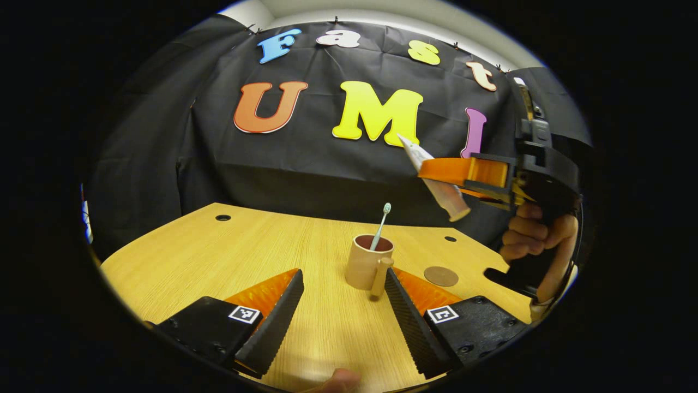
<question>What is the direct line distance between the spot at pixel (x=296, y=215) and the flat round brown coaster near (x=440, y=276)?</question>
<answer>530mm</answer>
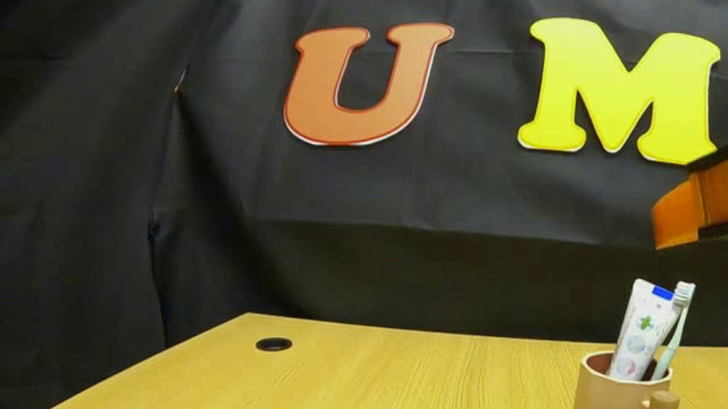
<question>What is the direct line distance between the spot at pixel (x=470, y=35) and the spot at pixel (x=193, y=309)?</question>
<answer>755mm</answer>
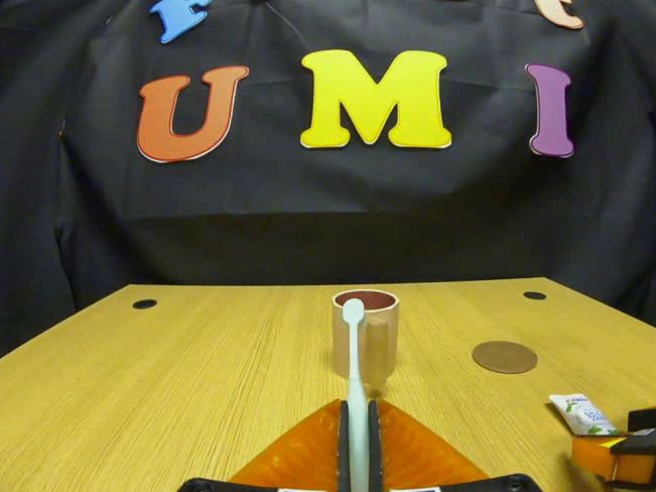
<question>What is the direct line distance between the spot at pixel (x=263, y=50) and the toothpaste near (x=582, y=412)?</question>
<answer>966mm</answer>
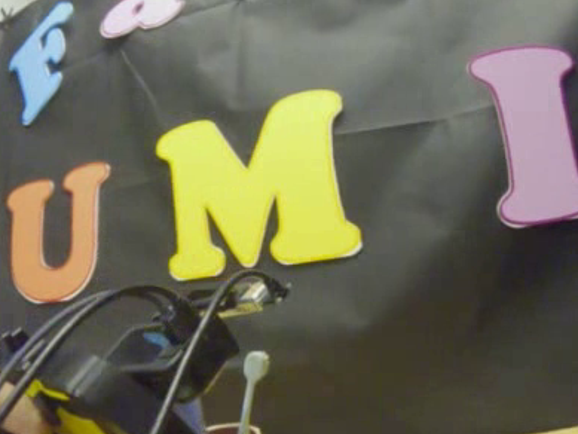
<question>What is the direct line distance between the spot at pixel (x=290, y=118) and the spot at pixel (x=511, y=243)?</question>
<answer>426mm</answer>
